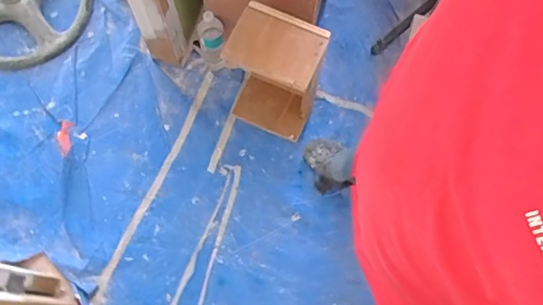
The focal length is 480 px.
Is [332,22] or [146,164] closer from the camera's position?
[146,164]

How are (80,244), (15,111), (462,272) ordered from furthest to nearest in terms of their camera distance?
(15,111), (80,244), (462,272)

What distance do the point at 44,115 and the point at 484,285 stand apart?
4.951 feet

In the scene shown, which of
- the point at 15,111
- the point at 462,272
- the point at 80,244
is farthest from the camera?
the point at 15,111

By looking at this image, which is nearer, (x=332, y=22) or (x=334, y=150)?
(x=334, y=150)

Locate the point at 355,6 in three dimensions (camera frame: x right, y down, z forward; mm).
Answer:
(292, -505, 1705)

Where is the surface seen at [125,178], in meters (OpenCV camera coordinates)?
(-0.447, 0.080, 1.478)

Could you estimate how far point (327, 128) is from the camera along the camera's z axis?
1.543 meters

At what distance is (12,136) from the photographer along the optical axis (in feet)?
4.927

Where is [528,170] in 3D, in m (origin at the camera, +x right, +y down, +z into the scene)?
(0.117, 0.009, 0.223)

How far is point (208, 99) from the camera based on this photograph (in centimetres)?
158.6

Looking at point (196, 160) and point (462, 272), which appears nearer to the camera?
point (462, 272)

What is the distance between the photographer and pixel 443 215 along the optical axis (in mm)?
299

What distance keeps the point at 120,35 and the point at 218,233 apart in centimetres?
74.3

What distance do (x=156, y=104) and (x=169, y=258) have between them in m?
0.494

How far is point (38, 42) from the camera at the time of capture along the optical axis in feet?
5.212

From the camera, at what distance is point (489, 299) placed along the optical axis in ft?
0.914

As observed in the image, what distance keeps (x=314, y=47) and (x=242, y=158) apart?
0.451 metres

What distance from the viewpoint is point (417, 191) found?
32.4cm

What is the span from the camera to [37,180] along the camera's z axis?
146.1cm

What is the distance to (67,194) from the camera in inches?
57.03

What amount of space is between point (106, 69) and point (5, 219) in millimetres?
556

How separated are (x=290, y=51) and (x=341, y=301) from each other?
0.707 m
